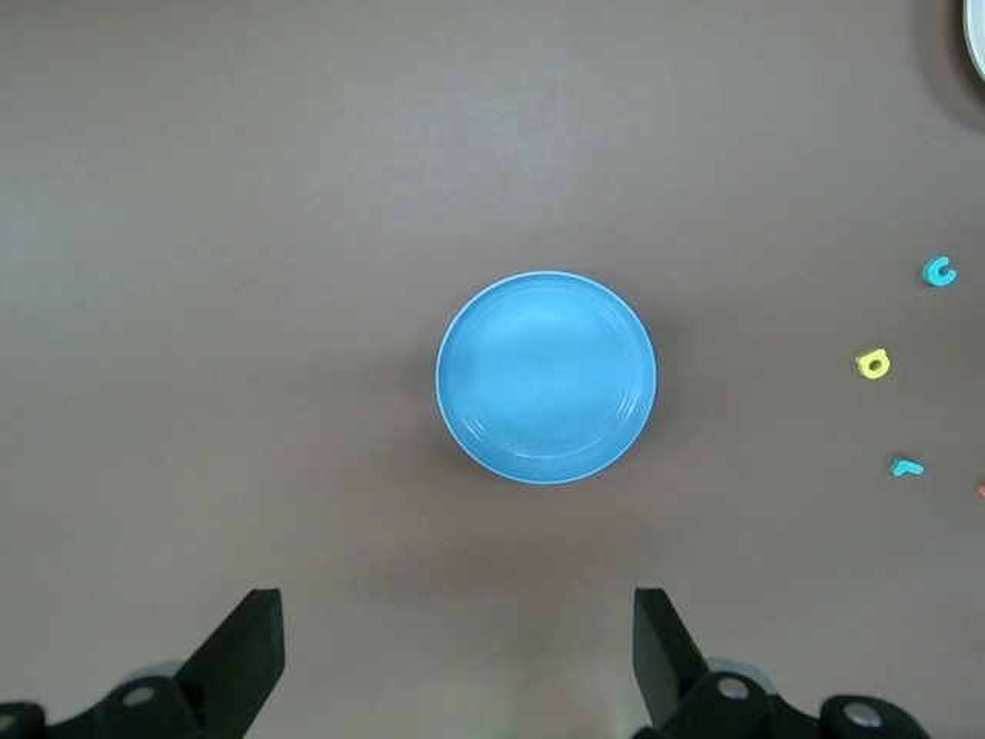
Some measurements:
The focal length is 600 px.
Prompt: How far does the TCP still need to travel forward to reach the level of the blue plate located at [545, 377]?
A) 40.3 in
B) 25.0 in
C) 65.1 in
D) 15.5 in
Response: D

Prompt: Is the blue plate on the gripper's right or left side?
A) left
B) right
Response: B

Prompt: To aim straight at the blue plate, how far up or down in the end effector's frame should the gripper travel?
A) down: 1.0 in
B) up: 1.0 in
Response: B

